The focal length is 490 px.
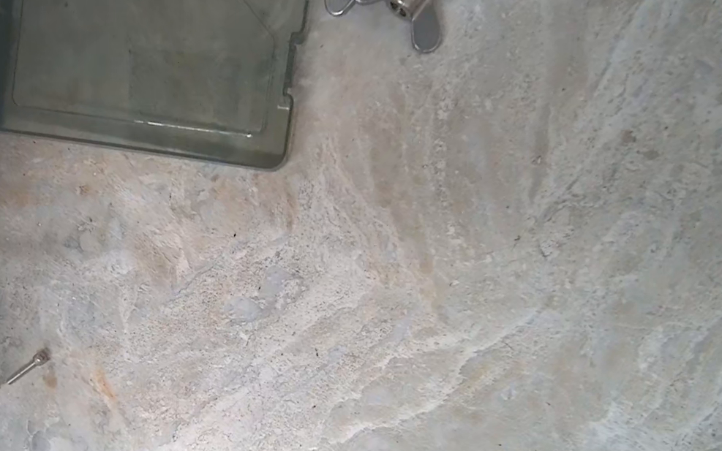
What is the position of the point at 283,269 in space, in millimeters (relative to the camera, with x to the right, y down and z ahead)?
(-48, 26, 292)

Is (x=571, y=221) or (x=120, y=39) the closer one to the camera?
(x=571, y=221)

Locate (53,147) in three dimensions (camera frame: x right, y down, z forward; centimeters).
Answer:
(-21.1, -5.0, 31.7)

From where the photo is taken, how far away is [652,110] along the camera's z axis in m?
0.284

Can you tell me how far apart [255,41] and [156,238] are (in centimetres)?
12.8

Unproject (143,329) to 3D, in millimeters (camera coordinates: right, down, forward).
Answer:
(-142, 63, 296)

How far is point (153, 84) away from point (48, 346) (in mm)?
180

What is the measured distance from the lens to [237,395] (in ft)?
0.935

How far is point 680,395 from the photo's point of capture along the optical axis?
0.265m

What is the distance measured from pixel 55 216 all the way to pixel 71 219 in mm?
12

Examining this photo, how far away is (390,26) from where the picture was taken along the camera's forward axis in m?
0.303

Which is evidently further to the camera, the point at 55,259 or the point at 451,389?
the point at 55,259

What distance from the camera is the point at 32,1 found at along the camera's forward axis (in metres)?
0.329

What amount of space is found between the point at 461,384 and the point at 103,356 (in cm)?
22.6

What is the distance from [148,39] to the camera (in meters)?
0.318

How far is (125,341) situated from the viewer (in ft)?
0.971

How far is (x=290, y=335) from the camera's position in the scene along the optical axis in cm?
28.7

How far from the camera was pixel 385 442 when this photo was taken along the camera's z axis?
27.4 cm

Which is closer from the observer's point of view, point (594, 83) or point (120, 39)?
point (594, 83)

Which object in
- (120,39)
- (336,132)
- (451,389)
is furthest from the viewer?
(120,39)

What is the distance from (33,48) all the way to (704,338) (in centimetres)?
42.8

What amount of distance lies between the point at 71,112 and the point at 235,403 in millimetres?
213

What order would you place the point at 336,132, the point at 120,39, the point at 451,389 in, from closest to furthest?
1. the point at 451,389
2. the point at 336,132
3. the point at 120,39
